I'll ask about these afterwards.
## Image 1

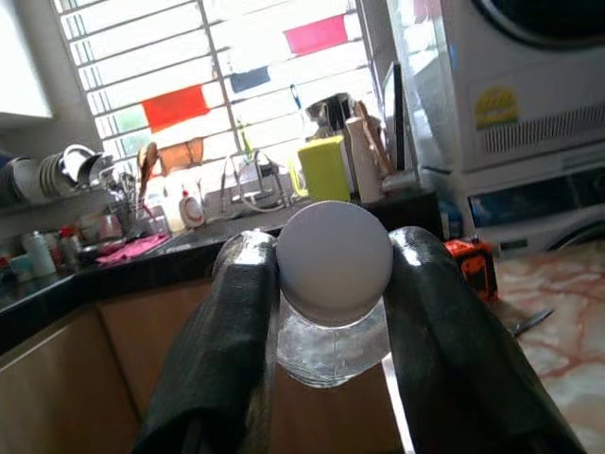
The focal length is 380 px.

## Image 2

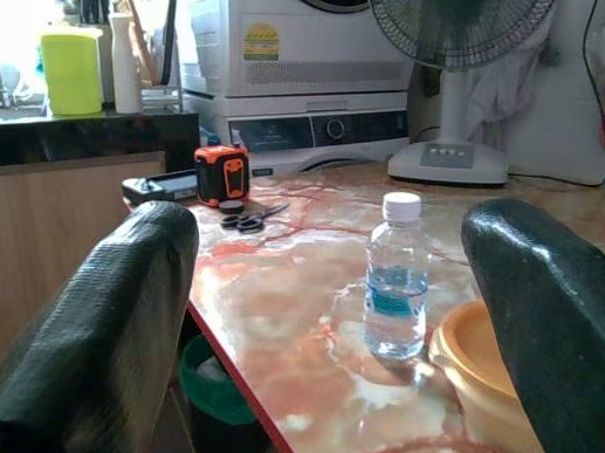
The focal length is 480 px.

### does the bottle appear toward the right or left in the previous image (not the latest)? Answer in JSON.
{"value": "left"}

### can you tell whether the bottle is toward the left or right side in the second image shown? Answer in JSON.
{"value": "right"}

